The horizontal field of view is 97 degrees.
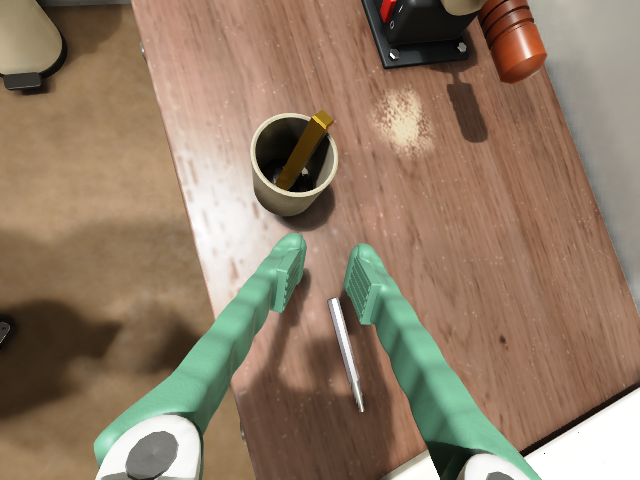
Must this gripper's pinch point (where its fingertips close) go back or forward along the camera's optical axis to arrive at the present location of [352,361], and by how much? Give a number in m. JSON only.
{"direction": "forward", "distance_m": 0.062}

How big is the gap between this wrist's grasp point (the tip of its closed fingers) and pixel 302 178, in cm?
10.7

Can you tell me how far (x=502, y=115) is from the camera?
32.8cm

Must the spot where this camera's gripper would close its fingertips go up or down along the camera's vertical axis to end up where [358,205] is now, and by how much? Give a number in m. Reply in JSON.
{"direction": "up", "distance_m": 0.047}

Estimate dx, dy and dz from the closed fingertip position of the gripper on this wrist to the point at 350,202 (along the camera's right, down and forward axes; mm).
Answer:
(25, -50, 93)

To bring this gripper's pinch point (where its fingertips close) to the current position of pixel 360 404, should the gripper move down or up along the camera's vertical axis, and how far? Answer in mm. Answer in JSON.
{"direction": "down", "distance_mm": 123}

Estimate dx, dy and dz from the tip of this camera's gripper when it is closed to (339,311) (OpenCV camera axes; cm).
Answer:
(1.3, 4.7, 6.5)

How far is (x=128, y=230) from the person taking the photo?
0.924 metres

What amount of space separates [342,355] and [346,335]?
0.017 m

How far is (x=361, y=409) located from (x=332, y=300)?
0.093 meters

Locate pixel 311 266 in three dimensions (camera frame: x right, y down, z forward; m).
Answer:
(-0.008, 0.023, 0.251)

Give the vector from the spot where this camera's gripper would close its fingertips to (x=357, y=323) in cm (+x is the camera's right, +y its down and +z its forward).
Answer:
(3.0, 6.0, 7.7)

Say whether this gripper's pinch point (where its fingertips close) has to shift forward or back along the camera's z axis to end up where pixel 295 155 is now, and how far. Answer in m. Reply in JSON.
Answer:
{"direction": "forward", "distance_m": 0.035}

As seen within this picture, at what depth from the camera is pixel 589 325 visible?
1.026ft

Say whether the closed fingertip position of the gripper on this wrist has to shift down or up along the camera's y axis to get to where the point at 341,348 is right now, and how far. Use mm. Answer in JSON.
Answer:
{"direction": "down", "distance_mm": 77}

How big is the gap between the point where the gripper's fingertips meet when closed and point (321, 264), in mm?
78

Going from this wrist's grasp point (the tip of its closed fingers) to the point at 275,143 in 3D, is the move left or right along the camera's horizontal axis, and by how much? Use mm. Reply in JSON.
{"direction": "left", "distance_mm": 39}

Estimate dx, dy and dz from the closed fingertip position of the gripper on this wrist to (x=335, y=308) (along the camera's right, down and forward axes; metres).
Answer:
(0.010, 0.044, 0.065)

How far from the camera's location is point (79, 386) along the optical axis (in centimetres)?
83.5
